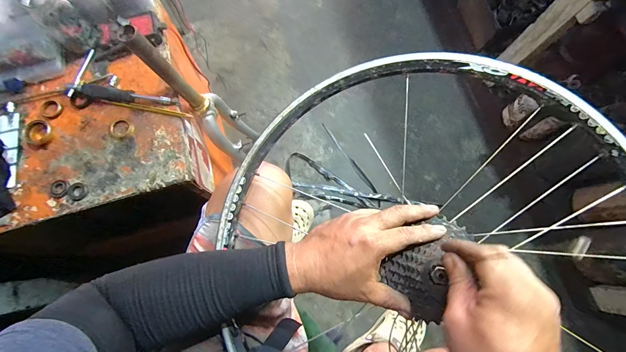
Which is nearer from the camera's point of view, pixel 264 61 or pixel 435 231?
pixel 435 231

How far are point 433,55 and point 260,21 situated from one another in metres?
0.934

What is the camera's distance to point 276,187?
1.520 ft

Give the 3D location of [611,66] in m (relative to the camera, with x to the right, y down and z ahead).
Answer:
(0.854, -0.314, 0.848)

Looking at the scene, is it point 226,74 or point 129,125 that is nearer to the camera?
point 129,125

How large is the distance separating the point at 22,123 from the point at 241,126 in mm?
433

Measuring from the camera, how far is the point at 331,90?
16.95 inches

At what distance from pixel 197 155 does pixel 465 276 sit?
20.00 inches

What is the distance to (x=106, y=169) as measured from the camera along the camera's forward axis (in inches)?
20.17

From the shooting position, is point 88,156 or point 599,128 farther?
point 88,156

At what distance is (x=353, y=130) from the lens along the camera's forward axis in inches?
41.62

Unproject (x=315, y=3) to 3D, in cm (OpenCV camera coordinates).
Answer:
(1.2, -69.5, 119.7)

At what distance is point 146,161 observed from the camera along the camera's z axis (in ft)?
1.696

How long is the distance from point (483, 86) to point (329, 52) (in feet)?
1.824

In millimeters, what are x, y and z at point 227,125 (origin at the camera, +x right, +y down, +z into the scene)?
(-303, -178, 1050)

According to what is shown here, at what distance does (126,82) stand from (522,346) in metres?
0.682

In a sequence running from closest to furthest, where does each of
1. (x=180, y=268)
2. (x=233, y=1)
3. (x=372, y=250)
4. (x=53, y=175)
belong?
(x=372, y=250), (x=180, y=268), (x=53, y=175), (x=233, y=1)

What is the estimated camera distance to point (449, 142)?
1072 mm

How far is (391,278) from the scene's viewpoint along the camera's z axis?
1.168 feet

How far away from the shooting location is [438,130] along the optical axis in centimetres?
109.1

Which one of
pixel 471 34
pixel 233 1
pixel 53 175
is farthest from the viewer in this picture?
pixel 233 1

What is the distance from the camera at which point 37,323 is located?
0.895 ft

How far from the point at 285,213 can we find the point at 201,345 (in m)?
0.221
